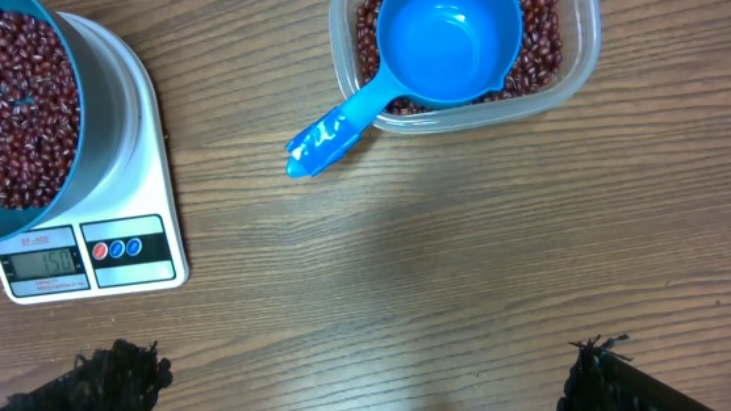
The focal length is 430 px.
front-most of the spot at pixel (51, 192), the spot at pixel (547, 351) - the spot at pixel (51, 192)
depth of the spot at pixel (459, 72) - 0.287 m
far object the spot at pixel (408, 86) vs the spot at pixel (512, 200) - the spot at pixel (512, 200)
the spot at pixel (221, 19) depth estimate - 0.335 m
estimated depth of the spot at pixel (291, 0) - 0.332 m
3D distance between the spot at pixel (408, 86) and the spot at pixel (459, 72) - 0.047 m
